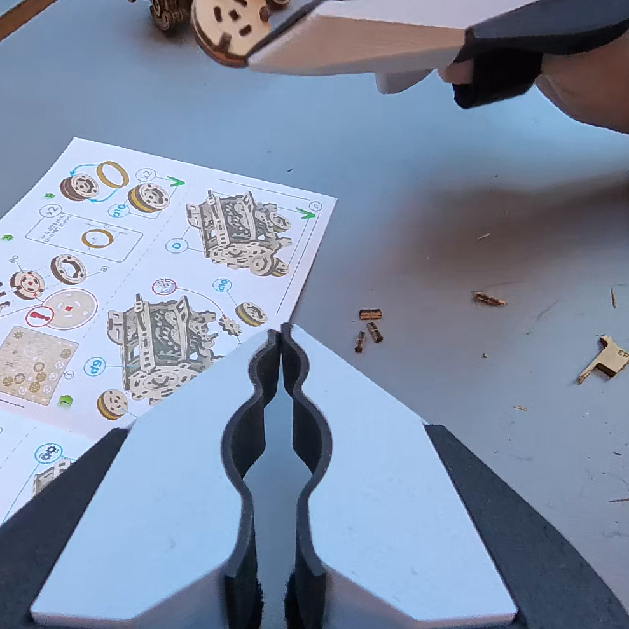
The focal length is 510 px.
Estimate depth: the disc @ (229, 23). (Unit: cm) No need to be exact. About 17 centimeters.
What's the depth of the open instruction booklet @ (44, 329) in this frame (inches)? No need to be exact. About 8 inches.
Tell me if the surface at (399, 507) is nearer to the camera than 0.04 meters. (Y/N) N.
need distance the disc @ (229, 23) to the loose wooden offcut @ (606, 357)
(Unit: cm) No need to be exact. About 18 centimeters.
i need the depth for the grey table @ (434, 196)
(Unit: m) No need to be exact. About 0.27 meters.
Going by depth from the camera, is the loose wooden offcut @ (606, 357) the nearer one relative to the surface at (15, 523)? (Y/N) N.
